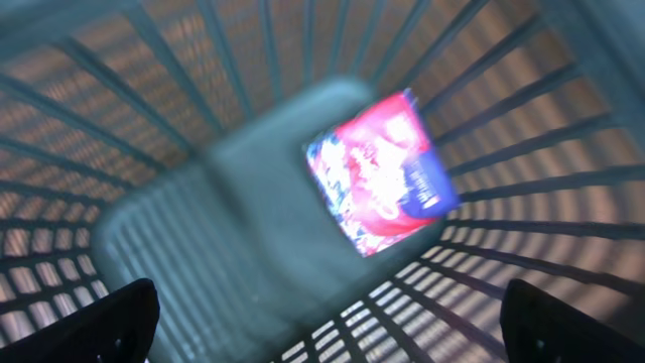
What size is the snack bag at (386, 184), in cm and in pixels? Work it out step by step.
Physical size: about 12.8 cm
Endpoints: (353, 119), (411, 234)
Apparent size = sqrt((411 - 353)^2 + (234 - 119)^2) = 129 px
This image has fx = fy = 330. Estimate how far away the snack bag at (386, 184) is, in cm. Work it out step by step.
Depth = focal length * physical size / apparent size = 330 * 12.8 / 129 = 32.7 cm
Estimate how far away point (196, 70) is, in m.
0.237
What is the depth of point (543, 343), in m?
0.072
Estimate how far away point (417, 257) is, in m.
0.365
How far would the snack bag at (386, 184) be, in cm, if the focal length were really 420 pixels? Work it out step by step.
Depth = focal length * physical size / apparent size = 420 * 12.8 / 129 = 41.7 cm
